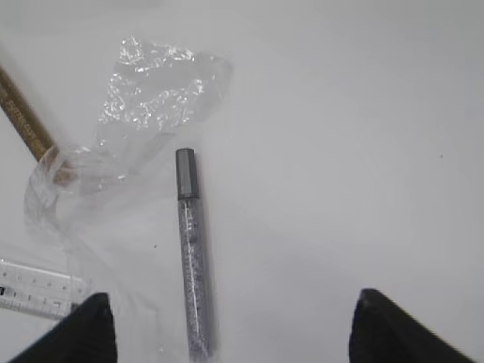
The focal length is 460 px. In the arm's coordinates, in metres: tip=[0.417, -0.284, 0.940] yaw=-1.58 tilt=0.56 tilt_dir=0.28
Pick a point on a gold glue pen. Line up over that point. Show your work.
Gold glue pen: pixel (12, 98)
Going straight down, the gripper lands at: (270, 276)
Gap right in the picture ≈ -0.173 m
Gap up in the picture ≈ 0.118 m
Picture right, in the arm's axes = (cos(yaw), sin(yaw)) = (cos(-1.58), sin(-1.58)) = (-0.009, -1.000)
Picture up, in the arm's axes = (-sin(yaw), cos(yaw)) = (1.000, -0.009)
Move = gap right * picture right + gap up * picture up = -0.173 * (-0.009, -1.000) + 0.118 * (1.000, -0.009) = (0.120, 0.172) m
Goal = tip + move = (0.417, -0.284) + (0.120, 0.172) = (0.537, -0.112) m
Length of the move = sqrt(0.120^2 + 0.172^2) = 0.210 m
Lined up to begin with (within 0.02 m)? 0.210 >= 0.02, so no
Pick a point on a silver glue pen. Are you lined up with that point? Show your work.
Silver glue pen: pixel (192, 258)
Going straight down, the gripper lands at: (270, 276)
Gap right in the picture ≈ -0.046 m
Gap up in the picture ≈ 0.011 m
Picture right, in the arm's axes = (cos(yaw), sin(yaw)) = (cos(-1.58), sin(-1.58)) = (-0.009, -1.000)
Picture up, in the arm's axes = (-sin(yaw), cos(yaw)) = (1.000, -0.009)
Move = gap right * picture right + gap up * picture up = -0.046 * (-0.009, -1.000) + 0.011 * (1.000, -0.009) = (0.011, 0.046) m
Goal = tip + move = (0.417, -0.284) + (0.011, 0.046) = (0.428, -0.238) m
Length of the move = sqrt(0.011^2 + 0.046^2) = 0.047 m
Lined up (within 0.02 m)? 0.047 >= 0.02, so no
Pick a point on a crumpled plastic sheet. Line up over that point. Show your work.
Crumpled plastic sheet: pixel (134, 113)
Going straight down, the gripper lands at: (270, 276)
Gap right in the picture ≈ -0.091 m
Gap up in the picture ≈ 0.108 m
Picture right, in the arm's axes = (cos(yaw), sin(yaw)) = (cos(-1.58), sin(-1.58)) = (-0.009, -1.000)
Picture up, in the arm's axes = (-sin(yaw), cos(yaw)) = (1.000, -0.009)
Move = gap right * picture right + gap up * picture up = -0.091 * (-0.009, -1.000) + 0.108 * (1.000, -0.009) = (0.109, 0.090) m
Goal = tip + move = (0.417, -0.284) + (0.109, 0.090) = (0.526, -0.194) m
Length of the move = sqrt(0.109^2 + 0.090^2) = 0.141 m
Lined up to begin with (within 0.02 m)? 0.141 >= 0.02, so no
